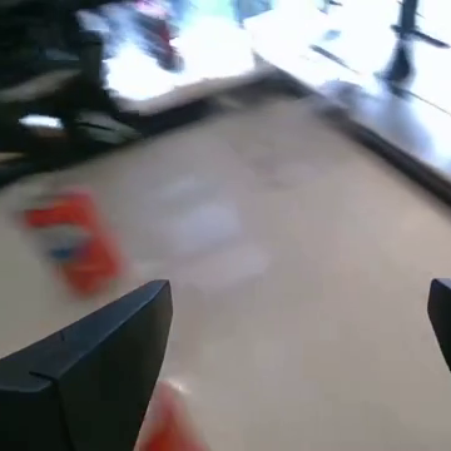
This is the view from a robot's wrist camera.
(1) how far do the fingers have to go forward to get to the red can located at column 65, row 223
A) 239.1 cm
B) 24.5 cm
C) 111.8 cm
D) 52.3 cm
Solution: B) 24.5 cm
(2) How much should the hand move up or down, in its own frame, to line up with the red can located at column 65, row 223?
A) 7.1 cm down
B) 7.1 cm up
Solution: A) 7.1 cm down
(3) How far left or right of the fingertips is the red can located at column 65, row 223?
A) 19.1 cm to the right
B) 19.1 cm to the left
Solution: B) 19.1 cm to the left
